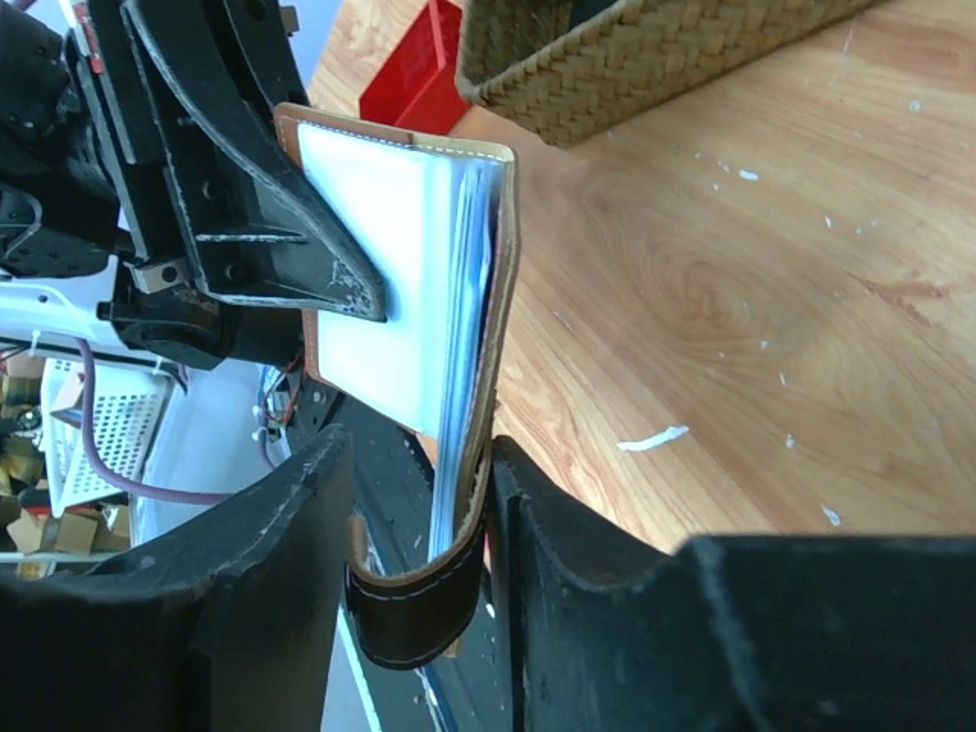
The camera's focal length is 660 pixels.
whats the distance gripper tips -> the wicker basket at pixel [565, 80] 189 mm
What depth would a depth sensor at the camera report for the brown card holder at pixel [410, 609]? 118 mm
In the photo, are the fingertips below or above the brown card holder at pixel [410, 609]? above
